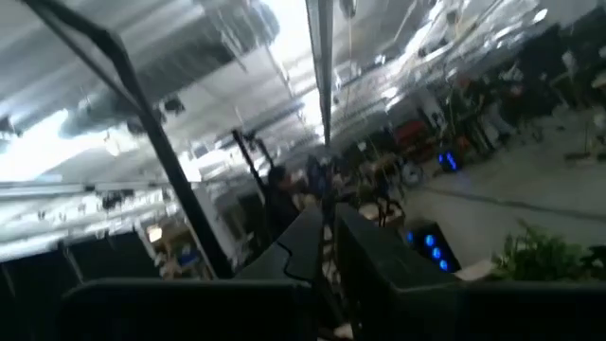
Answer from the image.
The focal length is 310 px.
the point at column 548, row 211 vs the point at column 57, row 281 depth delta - 0.4 m
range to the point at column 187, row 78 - 2.7 m
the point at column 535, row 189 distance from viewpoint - 3.3 m
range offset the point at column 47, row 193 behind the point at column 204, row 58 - 0.5 m
